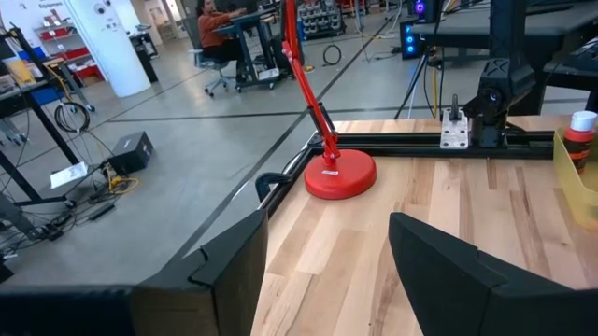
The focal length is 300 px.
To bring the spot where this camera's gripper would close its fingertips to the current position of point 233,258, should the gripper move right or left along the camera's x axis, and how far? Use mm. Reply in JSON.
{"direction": "left", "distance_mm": 26}

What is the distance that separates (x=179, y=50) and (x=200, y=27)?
3.154m

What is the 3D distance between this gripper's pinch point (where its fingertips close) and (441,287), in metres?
0.044

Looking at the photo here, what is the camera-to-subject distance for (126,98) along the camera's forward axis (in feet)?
17.575

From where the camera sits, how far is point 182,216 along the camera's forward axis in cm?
212.3

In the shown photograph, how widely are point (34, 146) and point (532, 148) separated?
540.7cm

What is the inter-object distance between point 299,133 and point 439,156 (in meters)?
2.248

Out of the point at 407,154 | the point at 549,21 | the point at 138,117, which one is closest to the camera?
the point at 407,154

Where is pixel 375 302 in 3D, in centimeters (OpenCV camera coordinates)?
(9.3, 16.7, 38.1)

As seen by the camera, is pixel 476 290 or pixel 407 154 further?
pixel 407 154

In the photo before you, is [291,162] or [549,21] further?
[549,21]

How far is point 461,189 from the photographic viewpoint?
52.0 cm

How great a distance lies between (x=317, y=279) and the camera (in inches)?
16.90

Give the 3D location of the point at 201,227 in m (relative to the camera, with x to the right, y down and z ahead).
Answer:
(-0.652, 0.367, 1.965)

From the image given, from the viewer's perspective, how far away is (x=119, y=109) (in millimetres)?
4934

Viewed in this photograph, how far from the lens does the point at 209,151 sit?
2901mm

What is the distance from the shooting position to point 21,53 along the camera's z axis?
2429 millimetres

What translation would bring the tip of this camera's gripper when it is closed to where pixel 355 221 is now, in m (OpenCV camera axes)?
(0.081, 0.067, 0.401)

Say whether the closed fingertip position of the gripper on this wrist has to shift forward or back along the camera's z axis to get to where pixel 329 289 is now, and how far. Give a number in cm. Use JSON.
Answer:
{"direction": "forward", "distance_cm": 30.2}

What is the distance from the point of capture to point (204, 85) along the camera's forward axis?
16.451 ft

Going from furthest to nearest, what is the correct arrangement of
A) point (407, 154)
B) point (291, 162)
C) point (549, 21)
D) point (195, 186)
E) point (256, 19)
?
point (256, 19) > point (195, 186) > point (549, 21) > point (291, 162) > point (407, 154)

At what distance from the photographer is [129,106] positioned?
195.37 inches

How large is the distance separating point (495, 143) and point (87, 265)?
227.2 cm

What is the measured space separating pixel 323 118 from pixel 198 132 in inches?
120.43

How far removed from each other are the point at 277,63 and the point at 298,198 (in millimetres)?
4073

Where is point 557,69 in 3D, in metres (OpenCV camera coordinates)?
(0.587, -0.233, 0.687)

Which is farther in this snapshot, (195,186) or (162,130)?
(162,130)
